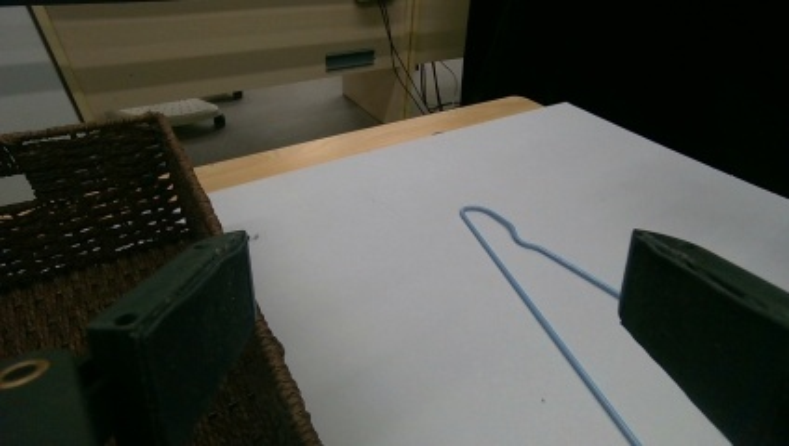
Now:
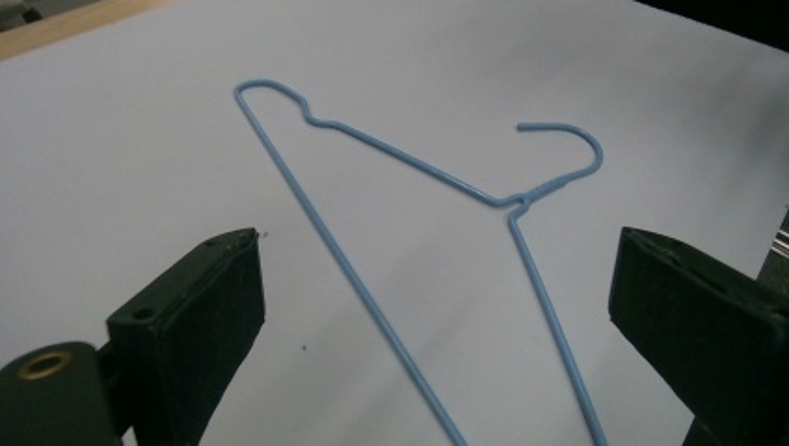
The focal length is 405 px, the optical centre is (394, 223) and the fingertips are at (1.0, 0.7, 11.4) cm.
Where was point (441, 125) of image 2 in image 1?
[616, 260]
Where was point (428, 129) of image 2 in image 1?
[607, 261]
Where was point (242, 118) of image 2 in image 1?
[469, 231]
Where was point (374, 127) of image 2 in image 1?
[566, 253]
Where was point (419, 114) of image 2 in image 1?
[598, 249]
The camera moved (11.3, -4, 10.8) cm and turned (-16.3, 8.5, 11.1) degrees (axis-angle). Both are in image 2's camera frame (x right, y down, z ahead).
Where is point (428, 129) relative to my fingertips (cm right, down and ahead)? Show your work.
In image 1: (607, 261)
Lens distortion: small
With the camera's turn undone = (607, 261) rotated by (16.3, -8.5, -11.1) degrees = (532, 112)
Disparity in x = 532 − 428 = 104 px
Pixels from centre = 532 − 394 = 138 px
Depth = (focal length × move right − pixels from centre × move ahead) / disparity = (405 × 11.3 − 138 × 10.8) / 104 = (4576.5 − 1490.4) / 104 = 3086.1 / 104 = 29.7 cm
Right of the camera = (x − centre x) × depth / focal length = (428 − 394) × 29.7 / 405 = 2.5 cm
Down from the camera = (y − centre y) × depth / focal length = (129 − 223) × 29.7 / 405 = -6.9 cm
From the fingertips = (right, down, depth) − fingertips = (2.5, -6.9, 29.7) − (1.0, 0.7, 11.4) = (1.5, -7.6, 18.3) cm
Between the fingers? no
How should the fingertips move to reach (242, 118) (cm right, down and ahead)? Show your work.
In image 1: (469, 231)
Lens distortion: small
With the camera's turn undone = (469, 231) rotated by (16.3, -8.5, -11.1) degrees = (399, 105)
Disparity in x = 399 − 242 = 157 px
Pixels from centre = 399 − 394 = 5 px
Depth = (focal length × move right − pixels from centre × move ahead) / disparity = (405 × 11.3 − 5 × 10.8) / 157 = (4576.5 − 54) / 157 = 4522.5 / 157 = 28.8 cm
Right of the camera = (x − centre x) × depth / focal length = (242 − 394) × 28.8 / 405 = -10.8 cm
Down from the camera = (y − centre y) × depth / focal length = (118 − 223) × 28.8 / 405 = -7.5 cm
From the fingertips = (right, down, depth) − fingertips = (-10.8, -7.5, 28.8) − (1.0, 0.7, 11.4) = (-11.8, -8.2, 17.4) cm
Between the fingers? no
